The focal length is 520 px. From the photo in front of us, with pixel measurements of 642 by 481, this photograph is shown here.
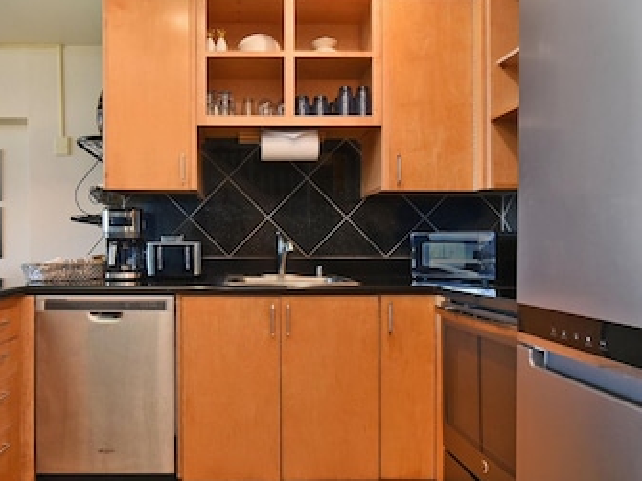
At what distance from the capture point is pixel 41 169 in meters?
3.65

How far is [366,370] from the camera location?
2.21 m

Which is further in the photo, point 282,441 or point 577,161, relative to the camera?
point 282,441

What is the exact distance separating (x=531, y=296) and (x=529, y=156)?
0.96 ft

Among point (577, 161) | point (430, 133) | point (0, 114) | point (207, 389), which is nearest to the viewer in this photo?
point (577, 161)

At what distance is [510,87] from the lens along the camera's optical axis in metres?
2.43

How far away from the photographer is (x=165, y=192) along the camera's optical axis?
2.47 meters

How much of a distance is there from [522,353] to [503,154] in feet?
4.75

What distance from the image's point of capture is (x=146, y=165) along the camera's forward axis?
7.42 feet

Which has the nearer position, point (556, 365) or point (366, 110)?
point (556, 365)

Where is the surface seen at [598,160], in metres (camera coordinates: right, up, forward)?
(0.46, 0.14, 0.97)

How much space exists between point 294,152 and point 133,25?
3.01 ft

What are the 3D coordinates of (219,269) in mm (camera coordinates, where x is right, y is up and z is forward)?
(-561, -157, 2743)

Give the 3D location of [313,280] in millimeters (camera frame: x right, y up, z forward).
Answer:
(-54, -199, 2552)

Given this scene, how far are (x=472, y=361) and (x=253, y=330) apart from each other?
837 mm

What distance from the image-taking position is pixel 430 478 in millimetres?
2240

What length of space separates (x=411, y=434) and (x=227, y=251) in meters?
1.27

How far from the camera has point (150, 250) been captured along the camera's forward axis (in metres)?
2.45

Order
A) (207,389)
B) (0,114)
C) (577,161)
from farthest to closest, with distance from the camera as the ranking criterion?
(0,114), (207,389), (577,161)

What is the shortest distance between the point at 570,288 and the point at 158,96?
186 cm

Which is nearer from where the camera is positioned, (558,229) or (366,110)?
(558,229)

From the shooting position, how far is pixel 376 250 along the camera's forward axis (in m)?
2.84

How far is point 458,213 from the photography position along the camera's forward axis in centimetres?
287
